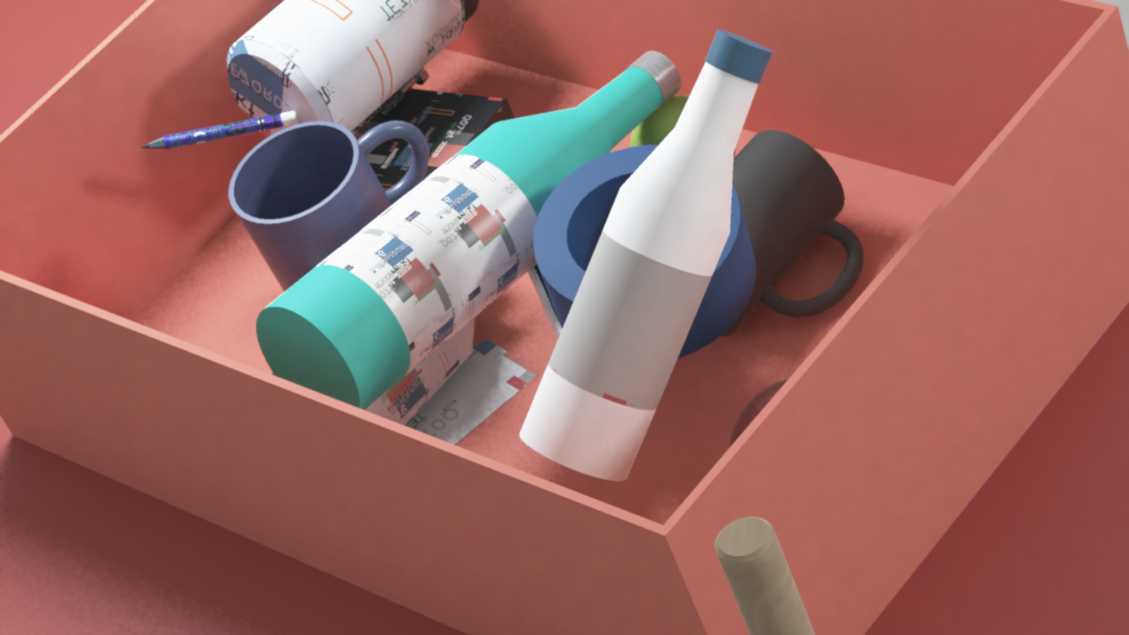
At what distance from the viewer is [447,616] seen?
5.408 feet

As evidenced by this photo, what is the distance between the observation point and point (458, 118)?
1.914m

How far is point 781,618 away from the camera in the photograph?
1.202m

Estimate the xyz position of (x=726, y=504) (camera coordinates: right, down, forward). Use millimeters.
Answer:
(76, 89, 1441)

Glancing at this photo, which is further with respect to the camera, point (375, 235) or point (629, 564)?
point (375, 235)

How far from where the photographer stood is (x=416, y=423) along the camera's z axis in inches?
70.07

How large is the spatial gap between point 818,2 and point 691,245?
0.276 meters

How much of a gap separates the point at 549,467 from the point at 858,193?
258 millimetres

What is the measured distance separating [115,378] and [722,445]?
0.343 m

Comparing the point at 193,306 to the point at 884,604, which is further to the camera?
the point at 193,306

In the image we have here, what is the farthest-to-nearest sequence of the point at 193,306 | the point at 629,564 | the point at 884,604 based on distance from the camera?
the point at 193,306 > the point at 884,604 > the point at 629,564

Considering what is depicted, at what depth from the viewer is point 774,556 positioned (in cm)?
118.5

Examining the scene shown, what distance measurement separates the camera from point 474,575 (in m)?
1.585

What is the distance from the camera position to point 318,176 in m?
1.806

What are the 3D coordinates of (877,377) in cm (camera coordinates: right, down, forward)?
(15.5, 2.9, 150.9)

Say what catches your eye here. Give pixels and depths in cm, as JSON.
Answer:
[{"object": "pen", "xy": [224, 131], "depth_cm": 185.3}, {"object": "bolt", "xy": [403, 91], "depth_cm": 194.3}]

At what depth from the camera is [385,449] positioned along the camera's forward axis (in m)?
1.546

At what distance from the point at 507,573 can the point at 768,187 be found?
0.310 meters
